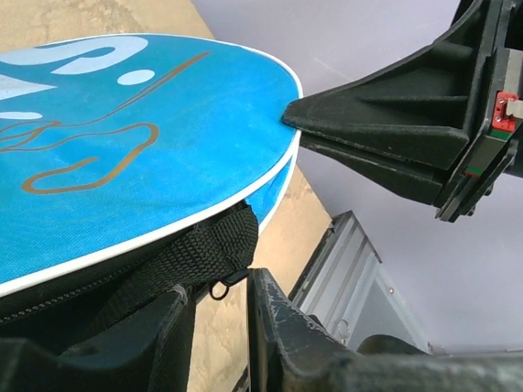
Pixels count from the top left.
Question: How far is the blue cover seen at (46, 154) in front of your fingers, counting only the gripper's forward direction? [centimetres] Tell me briefly.
Answer: Something like 3.1cm.

